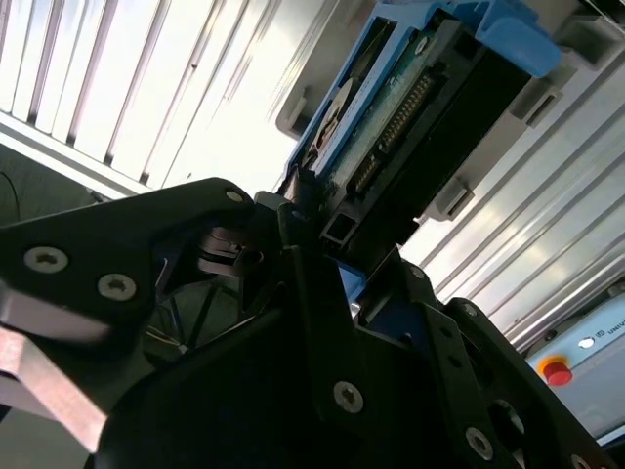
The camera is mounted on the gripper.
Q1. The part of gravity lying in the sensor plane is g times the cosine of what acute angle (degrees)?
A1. 59

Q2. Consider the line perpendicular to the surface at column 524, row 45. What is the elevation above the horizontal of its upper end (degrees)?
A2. 84

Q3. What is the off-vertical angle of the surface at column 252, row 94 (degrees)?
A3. 90

